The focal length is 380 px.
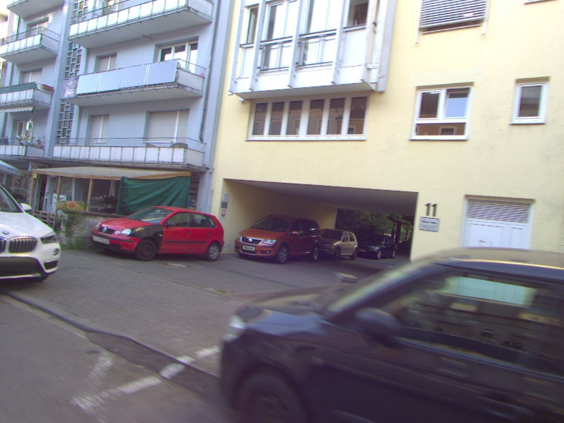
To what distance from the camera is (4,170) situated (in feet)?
65.7

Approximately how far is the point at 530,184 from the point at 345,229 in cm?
1465

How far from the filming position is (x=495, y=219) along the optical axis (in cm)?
888

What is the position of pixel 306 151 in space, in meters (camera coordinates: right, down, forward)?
(0.77, -1.80, 11.88)

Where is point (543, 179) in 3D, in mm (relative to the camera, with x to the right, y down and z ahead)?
(5954, -705, 8269)

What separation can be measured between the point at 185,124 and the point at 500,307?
14.3 m

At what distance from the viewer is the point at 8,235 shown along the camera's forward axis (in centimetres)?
550

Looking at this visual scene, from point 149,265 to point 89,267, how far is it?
149 cm

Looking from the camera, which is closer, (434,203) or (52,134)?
(434,203)

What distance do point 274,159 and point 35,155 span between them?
1493cm

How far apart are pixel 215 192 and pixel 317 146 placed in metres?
4.35

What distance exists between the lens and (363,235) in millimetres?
25353

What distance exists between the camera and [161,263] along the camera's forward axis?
10.1 m

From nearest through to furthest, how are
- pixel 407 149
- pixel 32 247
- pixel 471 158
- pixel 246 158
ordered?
pixel 32 247, pixel 471 158, pixel 407 149, pixel 246 158

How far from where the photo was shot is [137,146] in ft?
54.6

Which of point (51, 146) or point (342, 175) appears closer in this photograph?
point (342, 175)

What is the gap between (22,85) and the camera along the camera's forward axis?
23.8 m

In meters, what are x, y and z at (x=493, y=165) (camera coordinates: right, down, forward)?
(5.12, -1.06, 8.86)

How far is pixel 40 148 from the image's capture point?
2090cm

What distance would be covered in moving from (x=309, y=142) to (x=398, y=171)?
3.02 metres

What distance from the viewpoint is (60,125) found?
20973 mm

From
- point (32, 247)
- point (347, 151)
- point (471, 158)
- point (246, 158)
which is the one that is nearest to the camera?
point (32, 247)

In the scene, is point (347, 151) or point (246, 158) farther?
point (246, 158)
